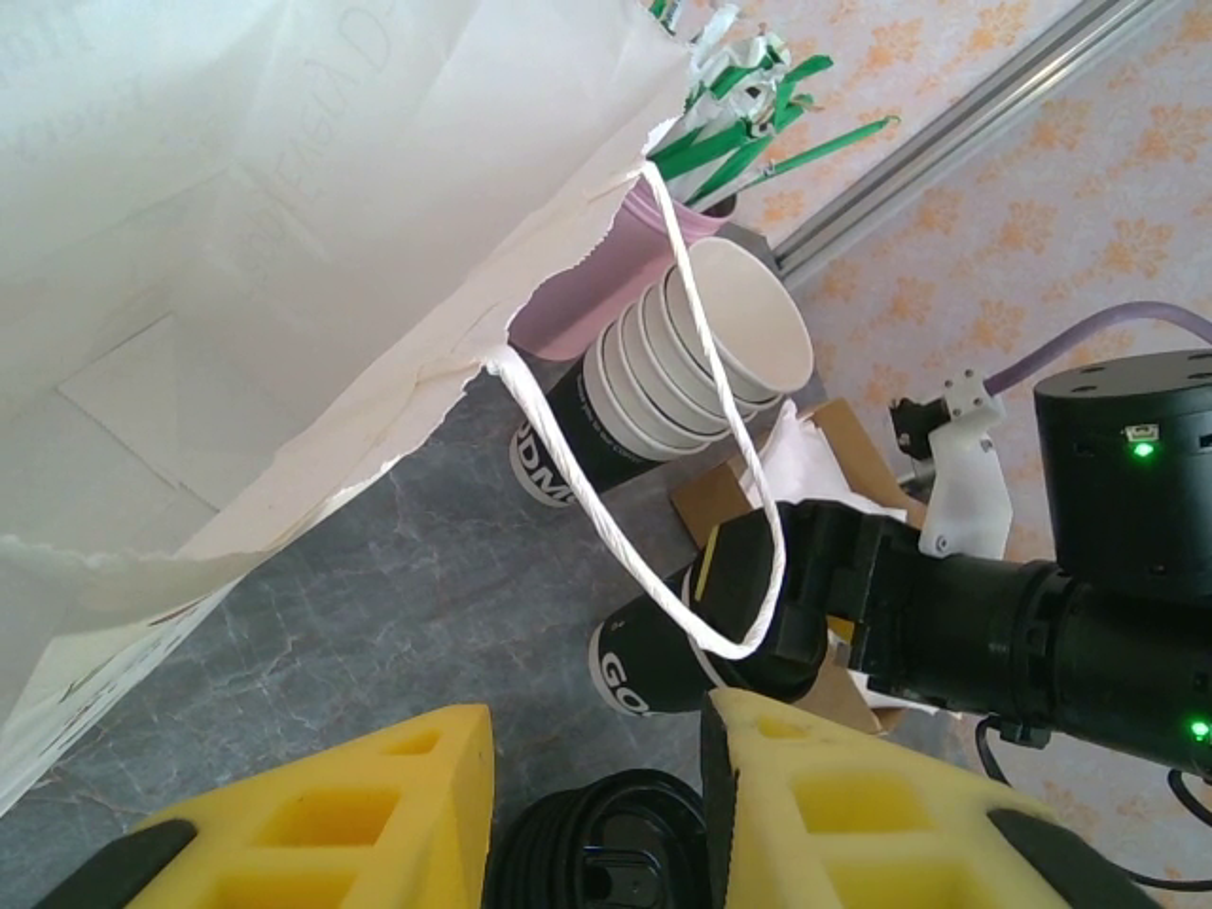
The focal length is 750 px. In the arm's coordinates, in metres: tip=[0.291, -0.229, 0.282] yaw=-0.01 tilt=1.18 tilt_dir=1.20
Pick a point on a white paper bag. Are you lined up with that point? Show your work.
White paper bag: pixel (285, 213)
Going straight down, the gripper lands at: (133, 876)
Error right in the picture: about -0.037 m (as if seen from straight overhead; perspective puts the point's pixel right of the landing spot)
Error up in the picture: about 0.227 m
Picture right, in the arm's axes = (cos(yaw), sin(yaw)) = (cos(-0.01), sin(-0.01)) = (1.000, -0.010)
Picture up, in the arm's axes = (-sin(yaw), cos(yaw)) = (0.010, 1.000)
Move = error right * picture right + error up * picture up = -0.037 * (1.000, -0.010) + 0.227 * (0.010, 1.000) = (-0.035, 0.227) m
Target = tip + move = (0.291, -0.229) + (-0.035, 0.227) = (0.256, -0.002) m
Distance to move = sqrt((-0.035)^2 + 0.227^2) = 0.230 m
Lined up (within 0.02 m)? 0.230 >= 0.02, so no
